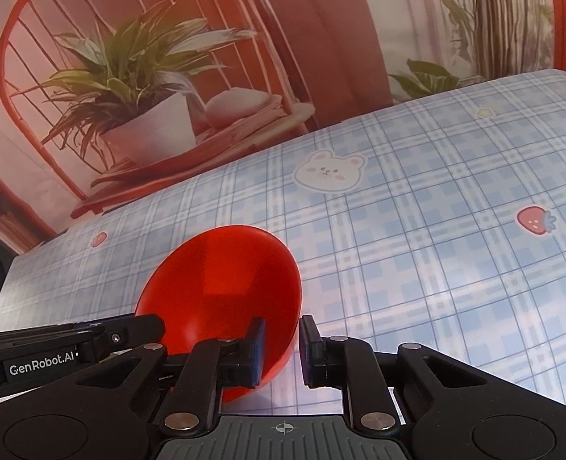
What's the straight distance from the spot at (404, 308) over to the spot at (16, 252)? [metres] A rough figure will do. Close to 0.82 metres.
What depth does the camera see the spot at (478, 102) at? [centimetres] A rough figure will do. About 28 centimetres.
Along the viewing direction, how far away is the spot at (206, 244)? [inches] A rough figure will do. It's roughly 8 inches from the lens.
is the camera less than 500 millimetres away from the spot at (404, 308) yes
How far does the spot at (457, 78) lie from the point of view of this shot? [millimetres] The camera is 402 millimetres from the spot at (457, 78).
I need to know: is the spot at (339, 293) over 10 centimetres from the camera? yes
